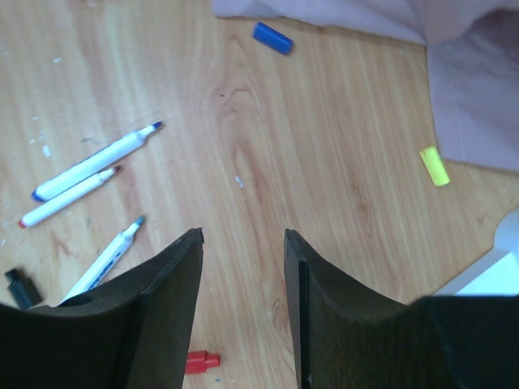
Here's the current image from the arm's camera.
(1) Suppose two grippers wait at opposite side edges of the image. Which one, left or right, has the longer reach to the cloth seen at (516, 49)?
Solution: left
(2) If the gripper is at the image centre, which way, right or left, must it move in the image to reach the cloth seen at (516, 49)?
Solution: right
